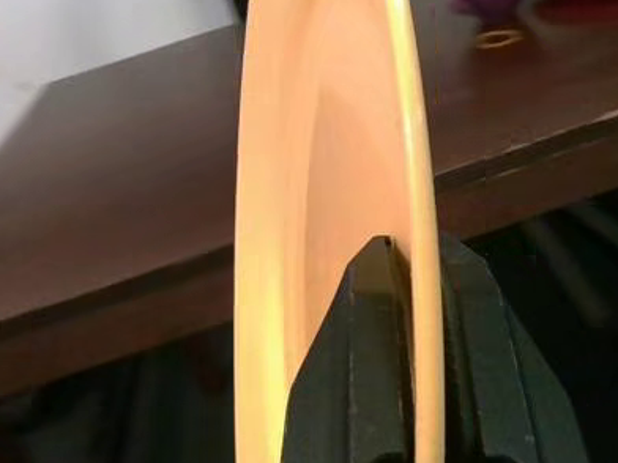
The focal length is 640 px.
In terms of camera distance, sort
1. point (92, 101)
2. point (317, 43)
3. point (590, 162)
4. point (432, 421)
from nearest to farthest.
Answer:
point (432, 421)
point (317, 43)
point (590, 162)
point (92, 101)

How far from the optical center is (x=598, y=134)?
16.08 inches

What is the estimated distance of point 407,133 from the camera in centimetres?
7.1

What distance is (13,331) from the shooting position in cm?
43.7

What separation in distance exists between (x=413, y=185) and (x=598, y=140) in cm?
38.9

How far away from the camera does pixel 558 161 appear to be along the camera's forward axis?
41.7 cm

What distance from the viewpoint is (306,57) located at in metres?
0.171

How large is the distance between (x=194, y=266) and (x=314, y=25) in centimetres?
28.5

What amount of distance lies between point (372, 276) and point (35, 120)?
819 millimetres

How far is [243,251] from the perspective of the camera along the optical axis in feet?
0.720

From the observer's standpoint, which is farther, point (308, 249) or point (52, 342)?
point (52, 342)

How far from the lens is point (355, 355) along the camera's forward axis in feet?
0.249

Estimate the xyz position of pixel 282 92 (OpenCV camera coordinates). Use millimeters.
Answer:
(-8, -43, 193)

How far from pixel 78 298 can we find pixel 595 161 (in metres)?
0.356

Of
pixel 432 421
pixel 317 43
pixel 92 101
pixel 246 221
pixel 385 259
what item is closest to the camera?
pixel 432 421

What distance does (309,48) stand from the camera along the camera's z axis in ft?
0.553

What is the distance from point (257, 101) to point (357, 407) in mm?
152

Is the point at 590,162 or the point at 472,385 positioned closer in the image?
the point at 472,385

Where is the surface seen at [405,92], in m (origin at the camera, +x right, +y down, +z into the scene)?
(0.011, -0.016, 0.071)

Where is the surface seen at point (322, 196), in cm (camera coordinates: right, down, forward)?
(0.4, -1.0, 17.2)

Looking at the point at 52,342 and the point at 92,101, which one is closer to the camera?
the point at 52,342

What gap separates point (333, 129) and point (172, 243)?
309 mm

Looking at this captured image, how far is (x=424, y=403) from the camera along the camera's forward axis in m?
0.069
